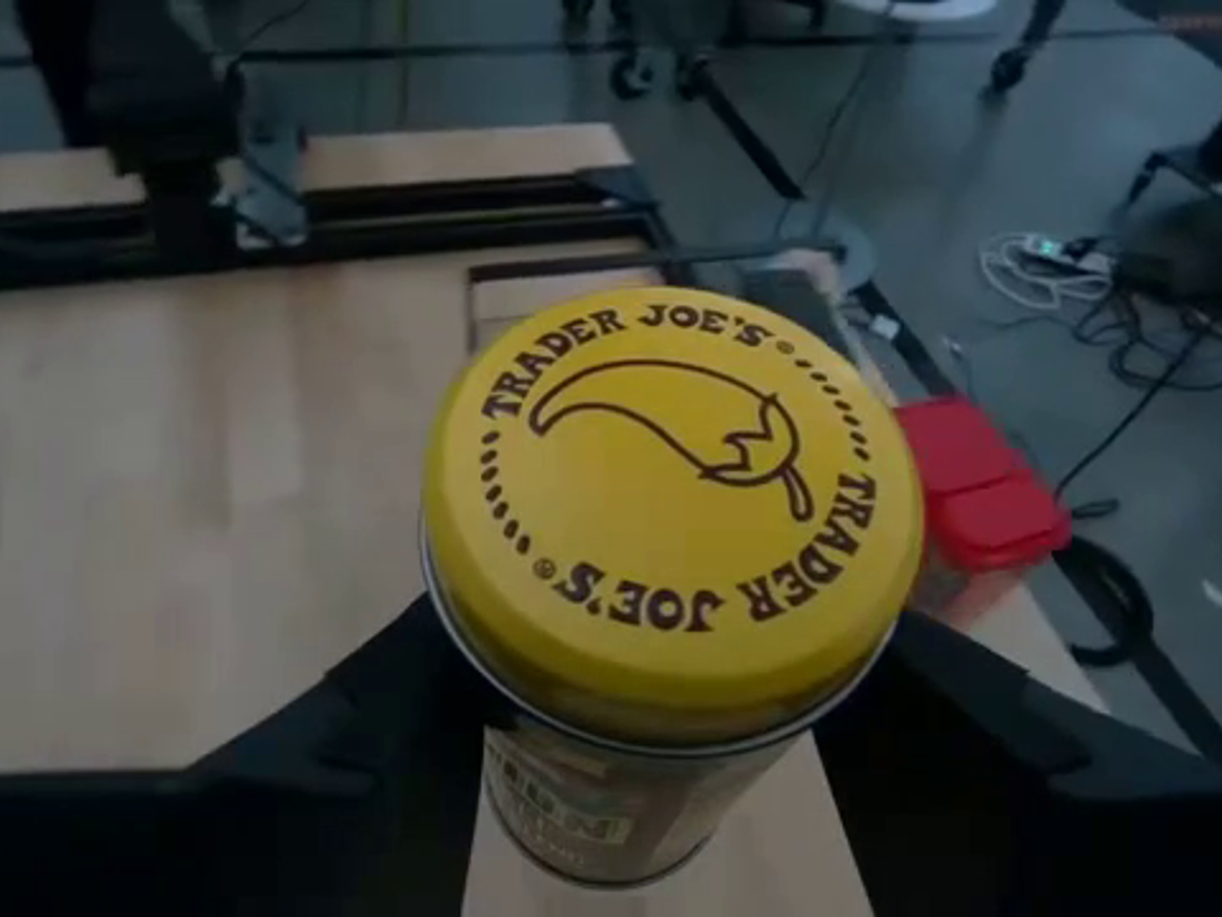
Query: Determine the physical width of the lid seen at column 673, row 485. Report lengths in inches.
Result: 1.8in
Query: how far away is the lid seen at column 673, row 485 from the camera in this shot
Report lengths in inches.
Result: 3.0in
